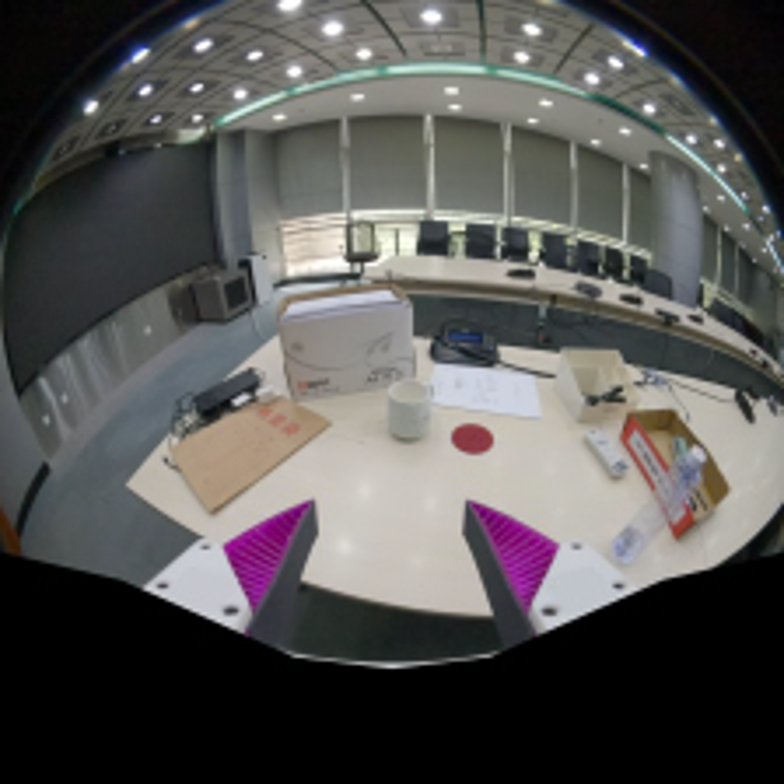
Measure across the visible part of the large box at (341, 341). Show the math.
True size ≈ 30.4 cm
Edge pixels: (281, 349), (410, 333)
Apparent size = √((410 - 281)² + (349 - 333)²) = 130 px
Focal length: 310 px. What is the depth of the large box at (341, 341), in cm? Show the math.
Depth = focal length · true size / apparent size = 310 · 30.4 / 130 = 72.5 cm
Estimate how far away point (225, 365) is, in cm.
281.3
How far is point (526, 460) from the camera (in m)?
0.57
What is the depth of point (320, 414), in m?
0.70
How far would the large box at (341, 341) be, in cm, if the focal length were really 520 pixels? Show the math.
Depth = focal length · true size / apparent size = 520 · 30.4 / 130 = 121.6 cm
